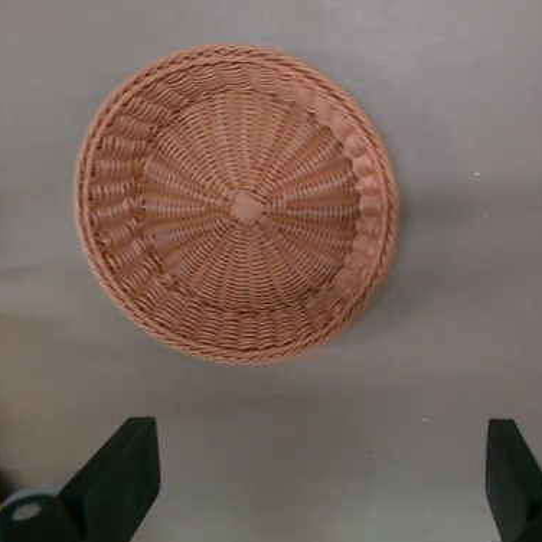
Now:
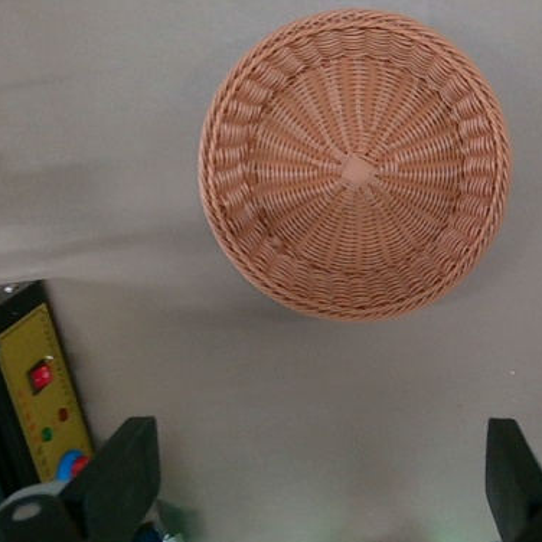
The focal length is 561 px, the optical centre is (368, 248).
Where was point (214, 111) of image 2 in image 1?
[86, 148]
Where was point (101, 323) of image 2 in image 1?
[1, 354]
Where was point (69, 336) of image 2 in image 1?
out of view
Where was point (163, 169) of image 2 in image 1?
[55, 202]
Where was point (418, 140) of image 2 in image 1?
[309, 177]
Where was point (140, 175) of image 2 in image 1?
[32, 207]
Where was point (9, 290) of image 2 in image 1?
out of view
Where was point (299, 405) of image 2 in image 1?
[201, 444]
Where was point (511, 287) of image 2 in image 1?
[418, 330]
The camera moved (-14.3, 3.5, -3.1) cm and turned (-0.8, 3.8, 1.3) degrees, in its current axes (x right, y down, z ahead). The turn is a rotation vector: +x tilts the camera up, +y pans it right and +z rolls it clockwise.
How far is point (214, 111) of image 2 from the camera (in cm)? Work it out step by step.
Same point in image 1: (86, 148)
Lens distortion: small
Without the rotation = (86, 148) rotated by (0.8, -3.8, -1.3) degrees = (34, 143)
Shift in x = 34 - 214 = -180 px
Pixels from centre = 34 - 368 = -334 px
Depth = (focal length * move right - pixels from centre * move ahead) / shift = (561 * (-14.3) - (-334) * (-3.1)) / (-180) = (-8022.3 - 1035.4) / (-180) = -9057.7 / (-180) = 50.3 cm
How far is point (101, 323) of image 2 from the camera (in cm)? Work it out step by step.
Same point in image 1: (1, 354)
Lens distortion: small
Without the rotation = (1, 354) rotated by (0.8, -3.8, -1.3) degrees = (-51, 360)
Shift in x = -51 - 101 = -152 px
Pixels from centre = -51 - 368 = -419 px
Depth = (focal length * move right - pixels from centre * move ahead) / shift = (561 * (-14.3) - (-419) * (-3.1)) / (-152) = (-8022.3 - 1298.9) / (-152) = -9321.2 / (-152) = 61.3 cm
